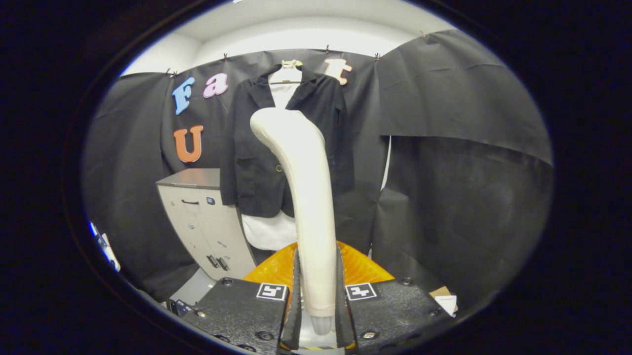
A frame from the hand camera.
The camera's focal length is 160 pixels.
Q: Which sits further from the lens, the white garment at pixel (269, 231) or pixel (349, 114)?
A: Pixel (349, 114) is the more distant one.
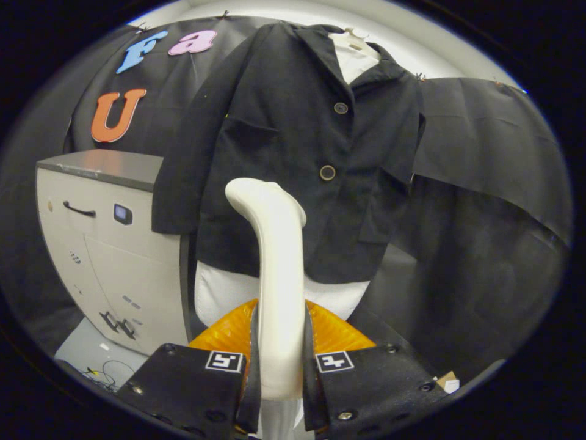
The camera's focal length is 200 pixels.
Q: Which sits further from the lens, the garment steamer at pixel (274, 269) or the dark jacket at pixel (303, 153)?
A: The dark jacket is the more distant one.
